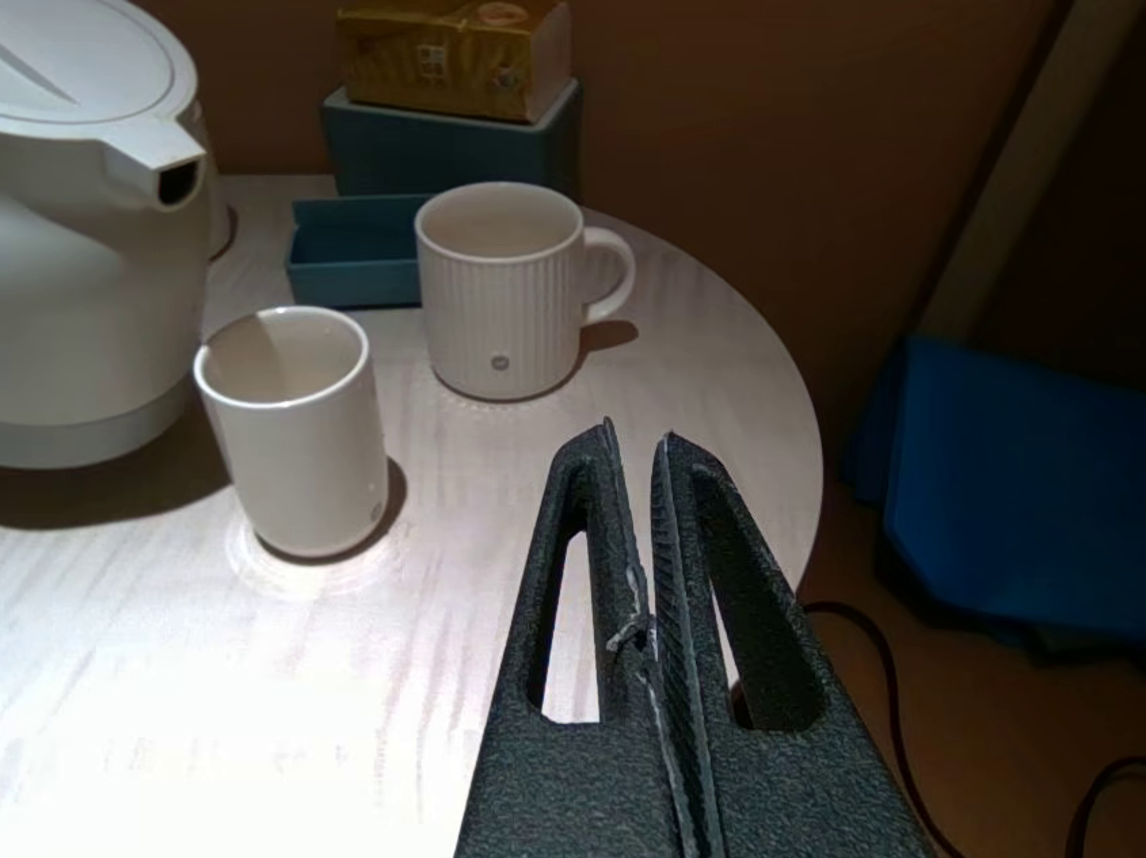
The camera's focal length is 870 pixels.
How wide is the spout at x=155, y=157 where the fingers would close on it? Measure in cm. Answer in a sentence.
To grasp the spout at x=155, y=157, the gripper must open about 3.4 cm.
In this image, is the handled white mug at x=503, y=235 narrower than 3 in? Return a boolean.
False
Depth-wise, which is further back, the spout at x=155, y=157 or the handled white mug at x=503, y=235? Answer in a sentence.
Comparing the handled white mug at x=503, y=235 and the spout at x=155, y=157, the more distant object is the handled white mug.
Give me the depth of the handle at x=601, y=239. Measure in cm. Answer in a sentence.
From where the picture was taken, the handle at x=601, y=239 is about 47.9 cm away.
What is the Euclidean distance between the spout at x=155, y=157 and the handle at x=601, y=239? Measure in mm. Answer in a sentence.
The straight-line distance between the spout at x=155, y=157 and the handle at x=601, y=239 is 246 mm.
